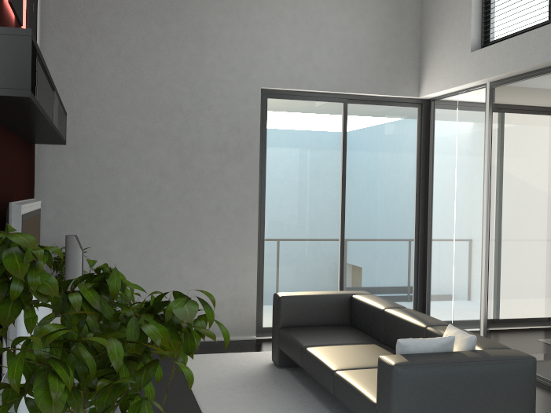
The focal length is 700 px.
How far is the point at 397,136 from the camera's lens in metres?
7.98

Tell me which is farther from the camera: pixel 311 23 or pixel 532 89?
pixel 311 23

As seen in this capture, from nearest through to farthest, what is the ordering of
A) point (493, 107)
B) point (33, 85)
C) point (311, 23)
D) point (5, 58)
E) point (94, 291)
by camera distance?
point (94, 291) → point (5, 58) → point (33, 85) → point (493, 107) → point (311, 23)

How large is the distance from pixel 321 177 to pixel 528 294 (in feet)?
8.65

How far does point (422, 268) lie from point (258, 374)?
287cm

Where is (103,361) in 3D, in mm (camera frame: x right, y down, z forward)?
(-266, 240, 1091)

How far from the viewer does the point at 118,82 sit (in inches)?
279

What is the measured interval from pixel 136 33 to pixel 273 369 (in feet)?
11.9

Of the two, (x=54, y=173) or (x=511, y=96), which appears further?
(x=54, y=173)

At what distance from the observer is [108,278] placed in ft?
4.70

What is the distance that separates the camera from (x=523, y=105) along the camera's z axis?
6.17 meters

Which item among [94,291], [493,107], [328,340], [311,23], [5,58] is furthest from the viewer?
[311,23]

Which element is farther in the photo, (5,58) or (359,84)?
(359,84)

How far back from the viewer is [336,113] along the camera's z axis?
25.5 feet

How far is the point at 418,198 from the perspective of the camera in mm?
8071

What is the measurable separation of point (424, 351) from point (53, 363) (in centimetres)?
333

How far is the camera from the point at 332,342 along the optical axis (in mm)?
5579

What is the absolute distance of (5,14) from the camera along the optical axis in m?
4.62

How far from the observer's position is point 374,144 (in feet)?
26.0

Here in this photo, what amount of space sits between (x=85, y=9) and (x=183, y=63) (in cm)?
109

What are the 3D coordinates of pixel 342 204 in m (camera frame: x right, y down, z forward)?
(0.75, -0.02, 7.82)

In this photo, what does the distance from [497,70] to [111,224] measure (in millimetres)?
4047

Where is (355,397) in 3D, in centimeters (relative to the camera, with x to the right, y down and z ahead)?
(49, 118, 429)
